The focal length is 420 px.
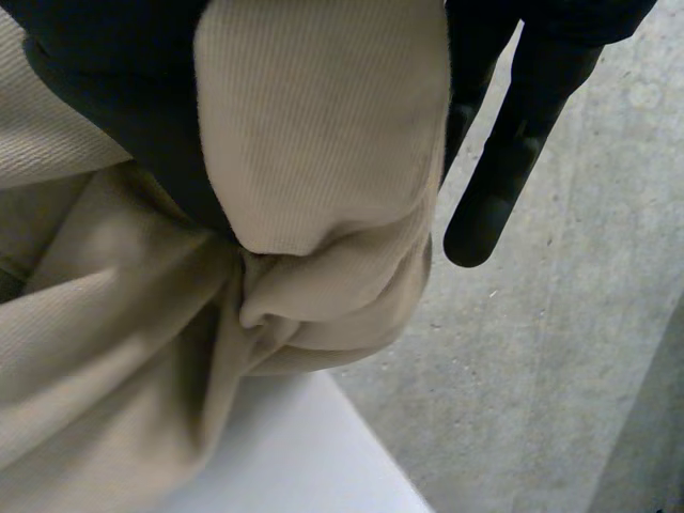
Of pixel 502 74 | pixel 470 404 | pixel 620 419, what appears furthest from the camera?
pixel 620 419

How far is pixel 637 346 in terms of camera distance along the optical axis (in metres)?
0.839

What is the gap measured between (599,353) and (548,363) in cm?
12.9

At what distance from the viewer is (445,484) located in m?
0.720

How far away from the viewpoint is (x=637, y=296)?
807 millimetres

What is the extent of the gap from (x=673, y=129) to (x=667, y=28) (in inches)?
6.78

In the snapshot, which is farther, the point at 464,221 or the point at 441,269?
the point at 441,269

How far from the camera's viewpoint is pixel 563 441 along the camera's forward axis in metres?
0.814

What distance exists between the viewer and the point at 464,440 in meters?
0.714

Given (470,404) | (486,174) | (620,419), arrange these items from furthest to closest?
(620,419) > (470,404) > (486,174)

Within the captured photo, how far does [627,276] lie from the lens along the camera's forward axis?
30.89 inches

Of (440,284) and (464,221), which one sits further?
(440,284)

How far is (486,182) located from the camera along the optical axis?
5.03 inches

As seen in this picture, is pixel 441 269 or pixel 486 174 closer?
pixel 486 174

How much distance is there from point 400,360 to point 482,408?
20.3cm

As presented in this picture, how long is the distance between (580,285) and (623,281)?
4.49 inches

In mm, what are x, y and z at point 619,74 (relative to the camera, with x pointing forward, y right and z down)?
(678, 457, -291)

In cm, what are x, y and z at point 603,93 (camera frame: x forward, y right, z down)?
(67.4, 42.8, -25.8)

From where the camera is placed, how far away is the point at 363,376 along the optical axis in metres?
0.613

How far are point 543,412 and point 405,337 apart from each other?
0.359 m

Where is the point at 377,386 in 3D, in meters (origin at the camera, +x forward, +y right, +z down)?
(0.626, 0.059, 0.198)

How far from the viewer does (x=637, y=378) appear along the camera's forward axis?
861 mm

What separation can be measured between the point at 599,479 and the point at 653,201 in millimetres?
588
